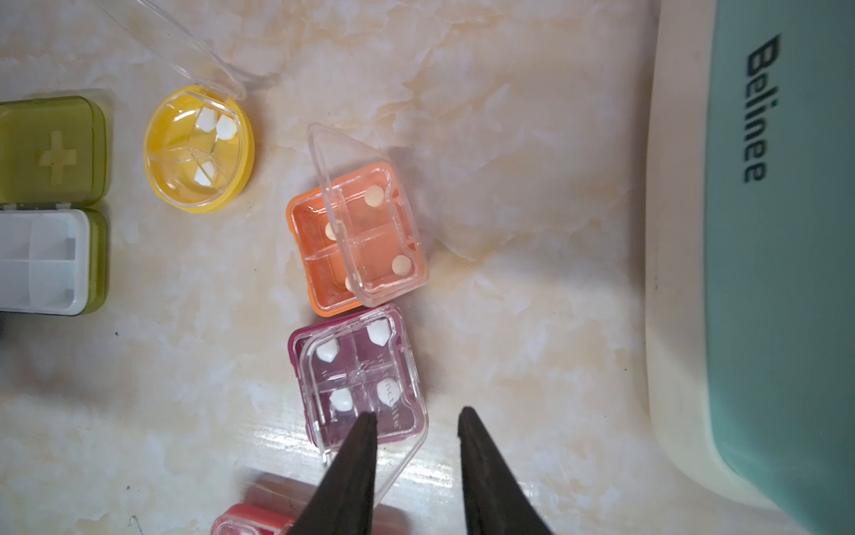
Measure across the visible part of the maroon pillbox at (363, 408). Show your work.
Physical span: about 6.8 cm
Edges: (306, 423), (422, 394)
Span in pixels = sqrt((422 - 306)^2 + (423 - 394)^2) = 120 px
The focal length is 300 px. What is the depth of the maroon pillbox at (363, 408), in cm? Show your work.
Depth = focal length * physical span / span in pixels = 300 * 6.8 / 120 = 17.0 cm
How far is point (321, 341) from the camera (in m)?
0.172
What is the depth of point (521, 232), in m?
0.173
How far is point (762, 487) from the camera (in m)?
0.111
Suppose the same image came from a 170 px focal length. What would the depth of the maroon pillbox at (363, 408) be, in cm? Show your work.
Depth = focal length * physical span / span in pixels = 170 * 6.8 / 120 = 9.6 cm
